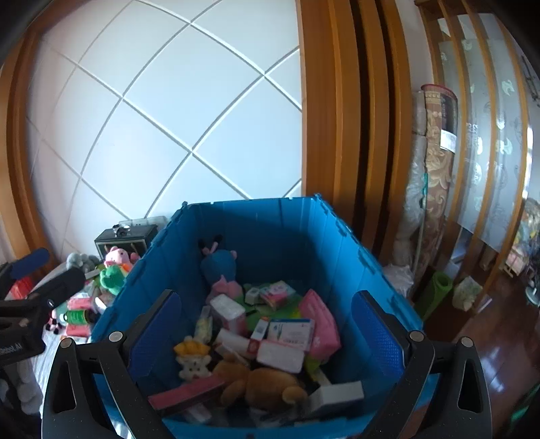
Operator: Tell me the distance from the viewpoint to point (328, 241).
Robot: 45.7cm
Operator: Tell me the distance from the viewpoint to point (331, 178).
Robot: 73.4cm
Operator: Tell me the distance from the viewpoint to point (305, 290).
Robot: 62.2cm
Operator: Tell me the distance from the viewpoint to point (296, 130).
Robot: 73.2cm
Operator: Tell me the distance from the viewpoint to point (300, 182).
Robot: 82.9cm
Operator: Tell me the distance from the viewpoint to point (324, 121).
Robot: 63.2cm
